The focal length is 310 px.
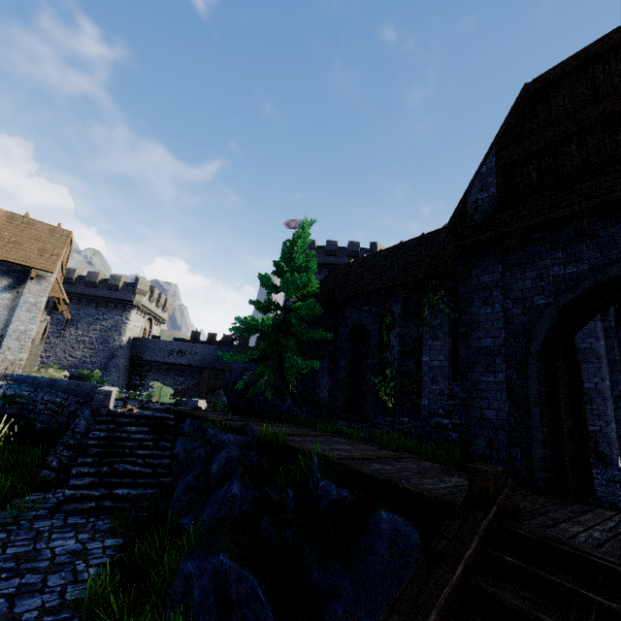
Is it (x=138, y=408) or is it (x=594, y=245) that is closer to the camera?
(x=594, y=245)

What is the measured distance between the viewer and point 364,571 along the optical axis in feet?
11.2

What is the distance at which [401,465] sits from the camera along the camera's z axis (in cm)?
637

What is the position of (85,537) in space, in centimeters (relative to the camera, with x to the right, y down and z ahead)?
(-444, 448, 614)

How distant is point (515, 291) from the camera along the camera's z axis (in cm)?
660

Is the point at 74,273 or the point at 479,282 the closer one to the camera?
the point at 479,282

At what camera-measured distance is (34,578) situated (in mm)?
4781

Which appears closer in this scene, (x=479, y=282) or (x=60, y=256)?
(x=479, y=282)

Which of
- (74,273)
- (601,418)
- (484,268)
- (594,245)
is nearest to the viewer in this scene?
(594,245)

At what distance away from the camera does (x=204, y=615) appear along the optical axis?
3645 millimetres

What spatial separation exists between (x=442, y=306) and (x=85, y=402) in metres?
14.4

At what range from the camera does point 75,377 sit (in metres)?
33.6

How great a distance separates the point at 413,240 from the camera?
1493 centimetres

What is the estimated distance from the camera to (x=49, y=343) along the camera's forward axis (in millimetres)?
34406

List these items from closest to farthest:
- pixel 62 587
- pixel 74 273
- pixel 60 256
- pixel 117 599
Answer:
pixel 117 599, pixel 62 587, pixel 60 256, pixel 74 273

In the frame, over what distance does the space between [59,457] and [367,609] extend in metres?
9.73

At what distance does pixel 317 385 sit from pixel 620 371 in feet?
42.5

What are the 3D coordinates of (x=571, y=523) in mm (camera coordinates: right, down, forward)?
(3272, 2665, 3885)

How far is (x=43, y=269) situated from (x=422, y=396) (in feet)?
63.7

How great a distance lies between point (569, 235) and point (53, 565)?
11.0 meters

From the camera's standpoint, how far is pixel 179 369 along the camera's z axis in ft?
119

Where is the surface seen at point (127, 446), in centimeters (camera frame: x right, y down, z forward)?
(-537, 400, 912)

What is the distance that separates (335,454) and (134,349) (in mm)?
36930
